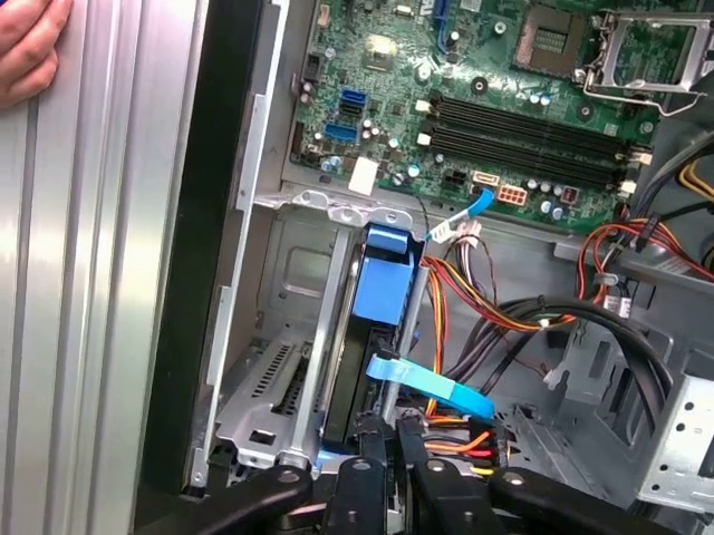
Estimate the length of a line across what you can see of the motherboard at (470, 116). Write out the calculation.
Physical span: about 25.8 cm
Opposite edges: (296, 116), (658, 116)
Span in the image = 658 - 296 = 362 px
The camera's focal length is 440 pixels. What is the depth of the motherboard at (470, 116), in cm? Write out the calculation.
Depth = focal length * physical span / span in the image = 440 * 25.8 / 362 = 31.4 cm
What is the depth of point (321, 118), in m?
0.322
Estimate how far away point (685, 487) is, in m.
0.198
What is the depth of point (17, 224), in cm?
36.4
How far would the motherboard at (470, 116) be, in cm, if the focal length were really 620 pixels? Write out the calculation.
Depth = focal length * physical span / span in the image = 620 * 25.8 / 362 = 44.2 cm
